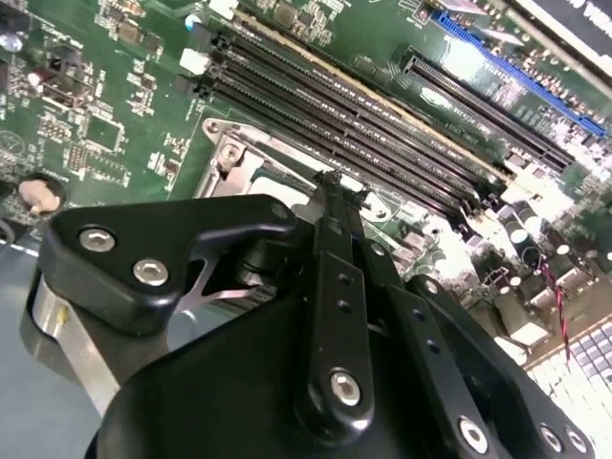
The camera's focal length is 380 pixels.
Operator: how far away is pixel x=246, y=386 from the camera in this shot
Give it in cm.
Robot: 6.3 centimeters from the camera.
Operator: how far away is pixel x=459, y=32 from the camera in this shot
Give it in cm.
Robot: 14.0 centimeters from the camera.
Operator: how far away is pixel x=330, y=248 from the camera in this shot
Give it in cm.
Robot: 10.7 centimeters from the camera.
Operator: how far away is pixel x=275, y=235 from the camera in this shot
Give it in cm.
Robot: 10.7 centimeters from the camera.
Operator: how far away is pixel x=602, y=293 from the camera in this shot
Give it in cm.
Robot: 19.3 centimeters from the camera.
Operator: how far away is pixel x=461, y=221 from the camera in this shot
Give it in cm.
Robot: 18.7 centimeters from the camera.
